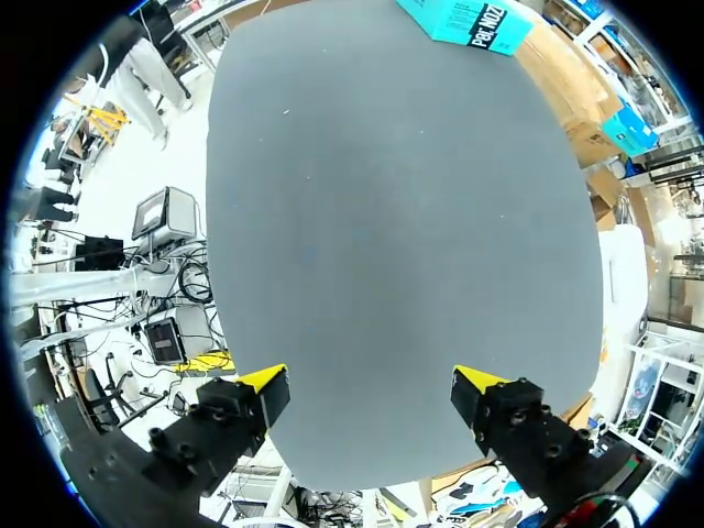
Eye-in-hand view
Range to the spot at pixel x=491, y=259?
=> The depth is 282 mm.
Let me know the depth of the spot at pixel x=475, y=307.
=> Somewhere near 284 mm.
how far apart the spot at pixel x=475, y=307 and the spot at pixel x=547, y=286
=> It's about 145 mm.
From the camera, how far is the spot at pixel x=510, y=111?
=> Looks like 277 mm.
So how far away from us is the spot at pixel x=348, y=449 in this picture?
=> Roughly 287 mm from the viewpoint.
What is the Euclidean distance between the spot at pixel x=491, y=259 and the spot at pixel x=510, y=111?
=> My estimate is 298 mm.
